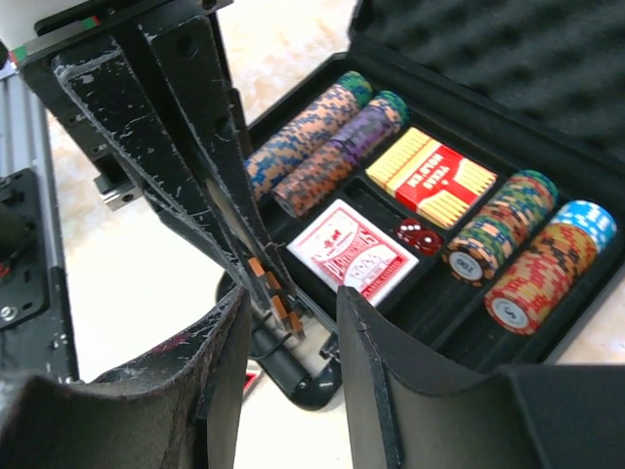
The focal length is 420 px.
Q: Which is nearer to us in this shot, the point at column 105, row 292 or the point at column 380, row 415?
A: That would be the point at column 380, row 415.
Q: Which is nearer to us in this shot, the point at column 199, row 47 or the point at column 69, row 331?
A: That would be the point at column 199, row 47.
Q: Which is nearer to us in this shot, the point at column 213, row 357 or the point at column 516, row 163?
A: That would be the point at column 213, row 357.
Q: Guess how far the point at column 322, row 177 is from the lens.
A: Around 37.3 cm.
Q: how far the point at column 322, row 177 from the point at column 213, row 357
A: Approximately 29.8 cm.
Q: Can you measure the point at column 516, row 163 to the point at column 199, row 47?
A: Looks like 29.0 cm.
